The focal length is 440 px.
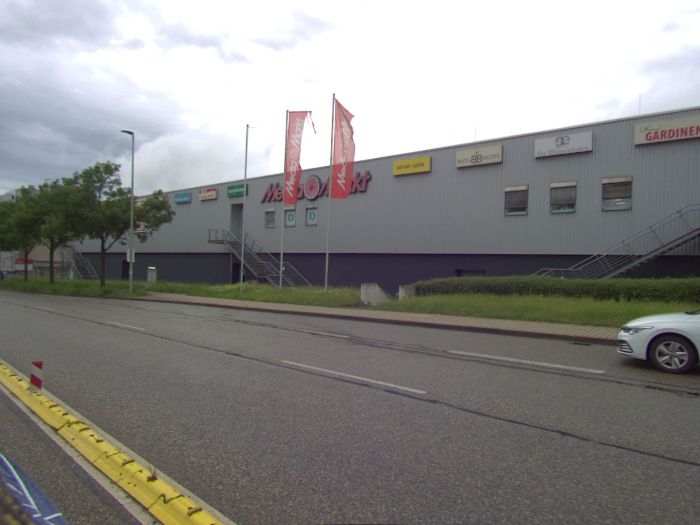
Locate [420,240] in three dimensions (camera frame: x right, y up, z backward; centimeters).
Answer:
(490, 148, -3005)

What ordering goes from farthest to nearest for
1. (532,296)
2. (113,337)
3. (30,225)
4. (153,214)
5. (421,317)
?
(30,225)
(153,214)
(532,296)
(421,317)
(113,337)

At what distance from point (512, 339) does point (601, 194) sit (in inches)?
636

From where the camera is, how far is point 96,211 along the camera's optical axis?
30010mm

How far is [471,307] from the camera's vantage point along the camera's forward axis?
1572cm

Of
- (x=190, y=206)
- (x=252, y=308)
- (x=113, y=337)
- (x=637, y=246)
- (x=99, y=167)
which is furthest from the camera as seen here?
(x=190, y=206)

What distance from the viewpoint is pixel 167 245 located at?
170ft

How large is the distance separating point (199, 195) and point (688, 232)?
42294mm

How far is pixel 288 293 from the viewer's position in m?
23.4

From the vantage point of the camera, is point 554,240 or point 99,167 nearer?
point 554,240

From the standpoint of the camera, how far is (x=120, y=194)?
3120 centimetres

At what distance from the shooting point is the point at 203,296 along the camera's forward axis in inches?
1072

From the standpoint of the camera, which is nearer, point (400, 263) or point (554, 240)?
point (554, 240)

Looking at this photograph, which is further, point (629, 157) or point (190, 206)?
point (190, 206)

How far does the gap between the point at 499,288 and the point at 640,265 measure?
8901mm

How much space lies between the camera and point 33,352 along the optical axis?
824 centimetres

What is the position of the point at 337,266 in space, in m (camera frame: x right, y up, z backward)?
(-1.02, -0.32, -35.32)

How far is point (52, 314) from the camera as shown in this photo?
16383 mm

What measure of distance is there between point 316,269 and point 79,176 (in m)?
18.1

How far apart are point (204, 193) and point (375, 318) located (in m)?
36.3

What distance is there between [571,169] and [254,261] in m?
28.3

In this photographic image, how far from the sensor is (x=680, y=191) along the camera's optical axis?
20814mm

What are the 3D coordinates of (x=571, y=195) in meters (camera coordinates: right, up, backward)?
(13.84, 4.04, -26.78)
